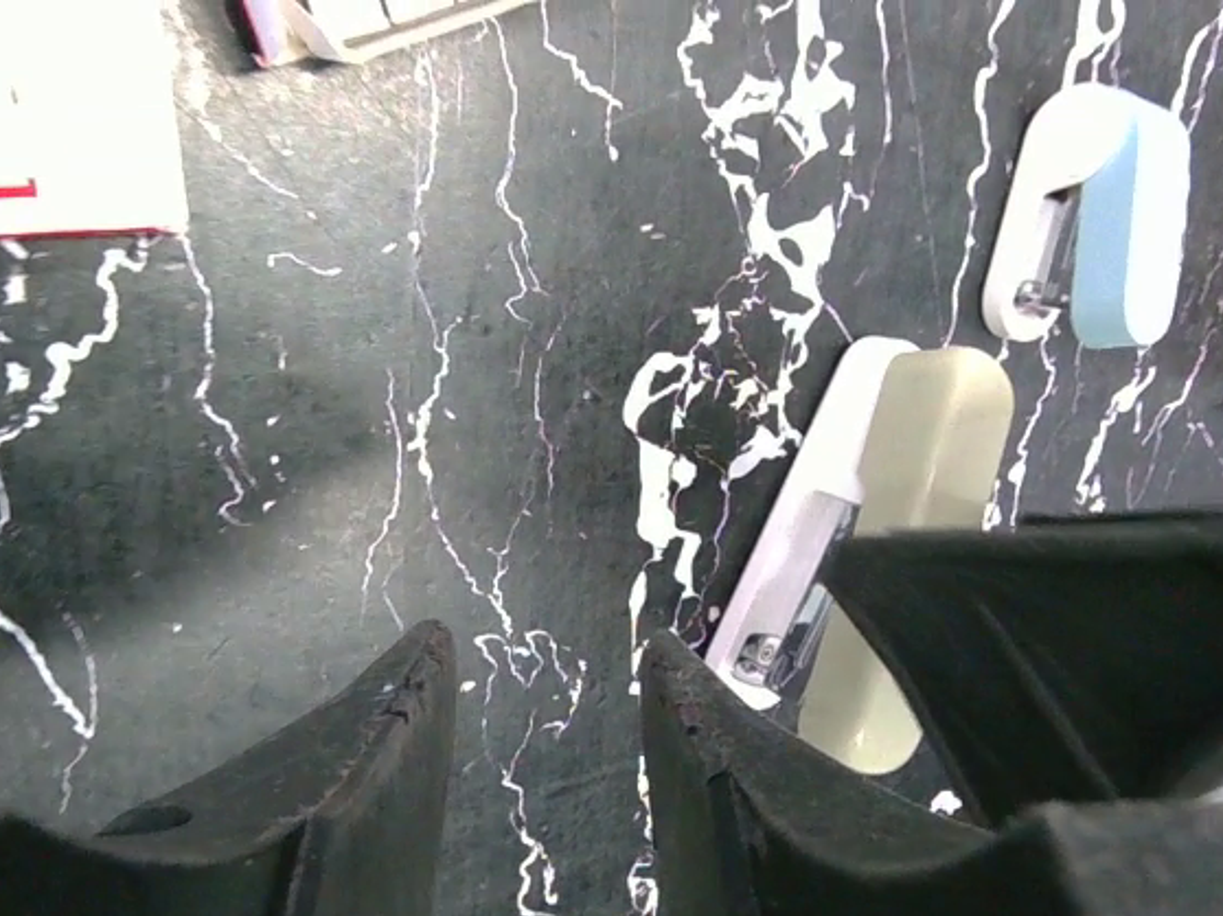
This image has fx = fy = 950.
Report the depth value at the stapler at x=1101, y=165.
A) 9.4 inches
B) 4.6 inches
A
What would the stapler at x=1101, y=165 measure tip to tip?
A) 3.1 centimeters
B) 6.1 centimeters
B
